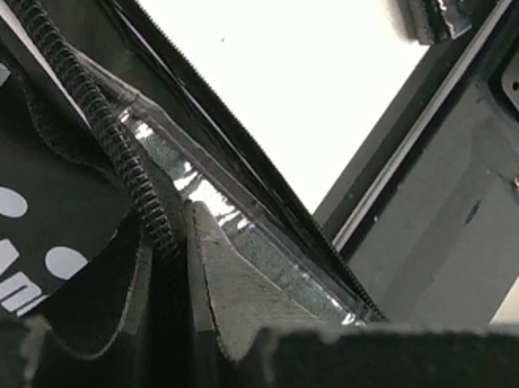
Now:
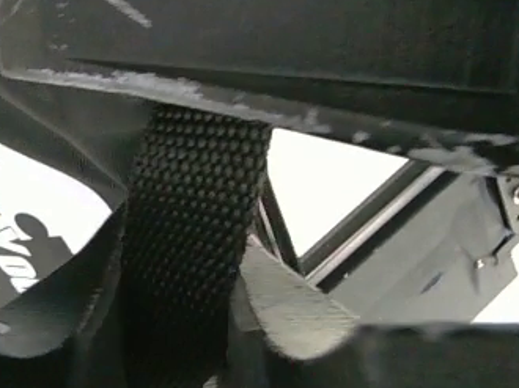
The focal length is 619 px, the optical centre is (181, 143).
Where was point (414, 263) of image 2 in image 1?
[445, 194]
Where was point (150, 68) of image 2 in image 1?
moved
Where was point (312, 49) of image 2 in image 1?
moved
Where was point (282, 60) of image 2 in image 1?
moved
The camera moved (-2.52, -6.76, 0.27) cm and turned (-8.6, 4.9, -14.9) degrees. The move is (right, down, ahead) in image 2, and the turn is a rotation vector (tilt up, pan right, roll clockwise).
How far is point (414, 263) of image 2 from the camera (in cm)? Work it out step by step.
Same point in image 1: (445, 194)
Lens distortion: small
Corrected for the turn = (445, 194) rotated by (8.6, -4.9, 14.9) degrees = (374, 159)
Disparity in y = 159 - 263 = -104 px
Pixels from centre = 159 - 143 = 16 px
Depth = (focal length × move down - pixels from centre × move ahead) / disparity = (619 × (-6.76) - 16 × 0.27) / (-104) = (-4184.44 - 4.32) / (-104) = -4188.76 / (-104) = 40.3 cm
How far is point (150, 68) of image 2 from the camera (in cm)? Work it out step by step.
Same point in image 1: it moved, so can't triangulate
Depth by eye ≈ 8.6 cm
